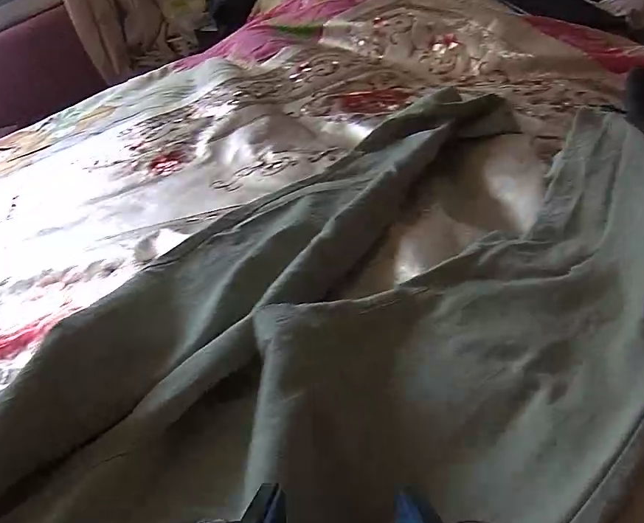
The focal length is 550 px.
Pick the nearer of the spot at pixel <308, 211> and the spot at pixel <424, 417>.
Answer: spot at pixel <424, 417>
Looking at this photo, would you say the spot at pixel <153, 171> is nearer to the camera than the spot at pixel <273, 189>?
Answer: No.
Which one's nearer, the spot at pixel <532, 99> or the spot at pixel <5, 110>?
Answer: spot at pixel <532, 99>
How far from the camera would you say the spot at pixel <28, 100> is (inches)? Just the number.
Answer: 72.6
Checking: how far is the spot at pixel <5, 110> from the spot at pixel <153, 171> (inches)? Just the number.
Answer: 64.3
